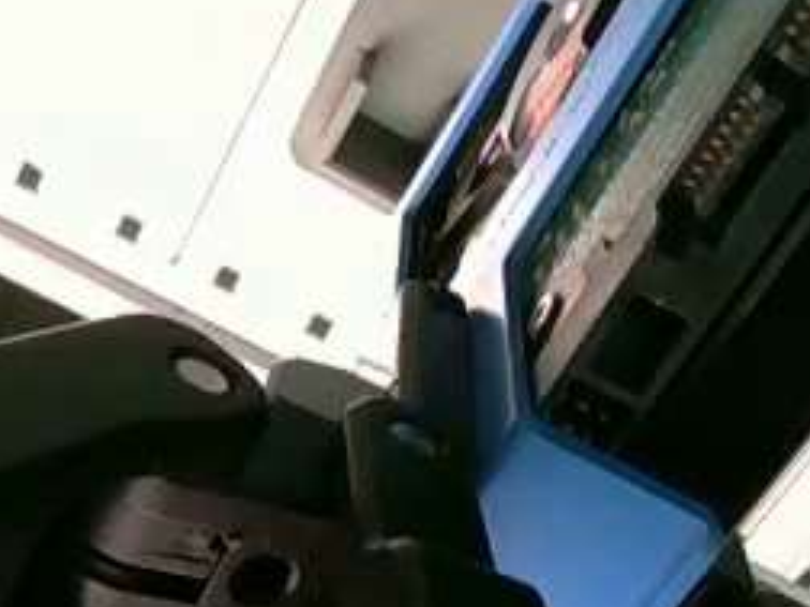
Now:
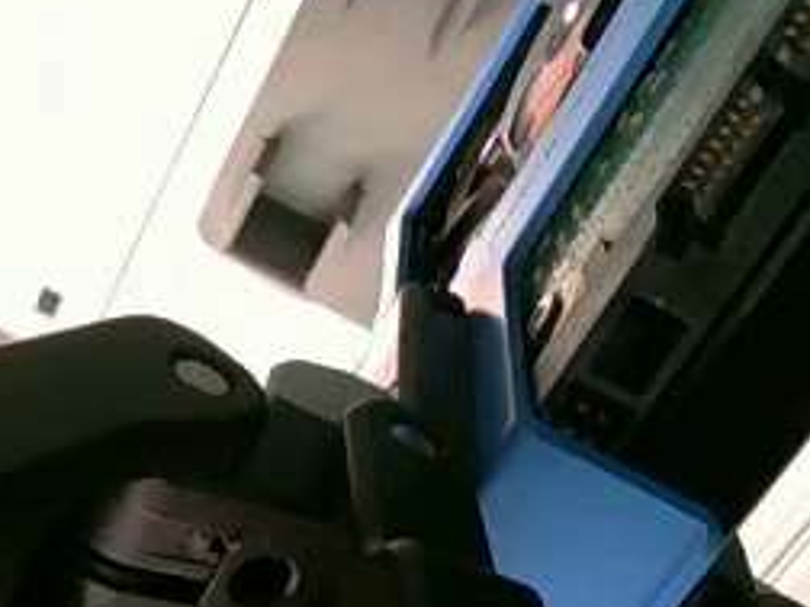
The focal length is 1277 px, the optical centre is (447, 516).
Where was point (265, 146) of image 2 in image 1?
[363, 58]
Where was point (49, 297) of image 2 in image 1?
[130, 223]
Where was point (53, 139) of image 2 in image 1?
[139, 55]
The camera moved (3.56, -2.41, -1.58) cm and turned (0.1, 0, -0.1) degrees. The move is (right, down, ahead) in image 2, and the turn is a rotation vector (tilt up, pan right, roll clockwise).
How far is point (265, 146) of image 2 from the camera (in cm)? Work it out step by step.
In image 1: (363, 58)
Lens distortion: small
Corrected for the turn = (363, 58) rotated by (-0.1, 0, 0.1) degrees = (364, 60)
Shift in x = 364 - 265 = 99 px
Pixels from centre = 364 - 447 = -83 px
Depth = (focal length * move right - pixels from centre * move ahead) / shift = (1277 * 3.56 - (-83) * (-1.58)) / 99 = (4546.12 - 131.14) / 99 = 4414.98 / 99 = 44.6 cm
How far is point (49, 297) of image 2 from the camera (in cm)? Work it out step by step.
In image 1: (130, 223)
Lens distortion: small
Corrected for the turn = (130, 223) rotated by (-0.1, 0, 0.1) degrees = (131, 225)
Shift in x = 131 - 49 = 82 px
Pixels from centre = 131 - 447 = -316 px
Depth = (focal length * move right - pixels from centre * move ahead) / shift = (1277 * 3.56 - (-316) * (-1.58)) / 82 = (4546.12 - 499.28) / 82 = 4046.84 / 82 = 49.4 cm
